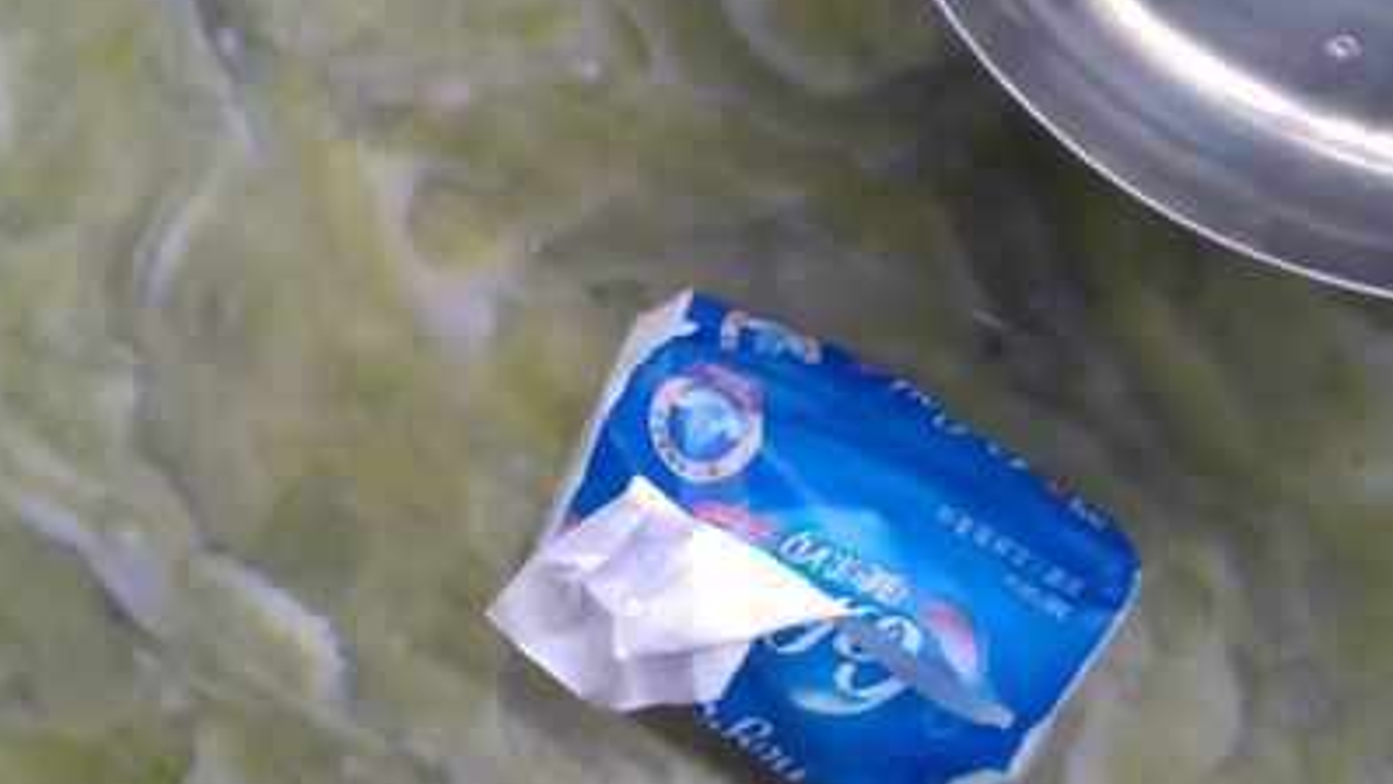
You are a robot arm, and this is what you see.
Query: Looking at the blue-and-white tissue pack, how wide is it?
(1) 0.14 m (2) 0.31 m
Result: (1)
